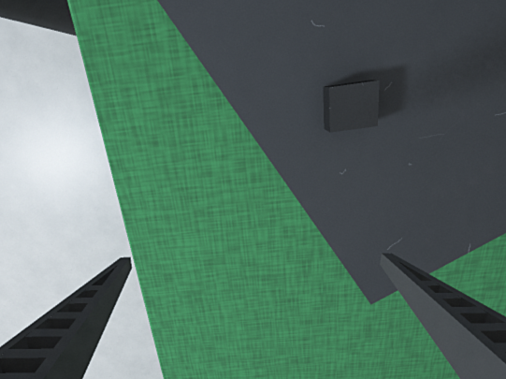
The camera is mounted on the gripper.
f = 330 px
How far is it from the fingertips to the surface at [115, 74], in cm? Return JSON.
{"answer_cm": 15.4}
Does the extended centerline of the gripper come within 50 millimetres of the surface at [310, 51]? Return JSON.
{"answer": false}
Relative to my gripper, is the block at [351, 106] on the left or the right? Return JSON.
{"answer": "right"}
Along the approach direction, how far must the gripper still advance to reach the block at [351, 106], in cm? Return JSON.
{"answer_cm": 8.7}
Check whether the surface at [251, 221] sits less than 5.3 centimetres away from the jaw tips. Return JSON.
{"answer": false}
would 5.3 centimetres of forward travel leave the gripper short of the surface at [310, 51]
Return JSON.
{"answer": true}
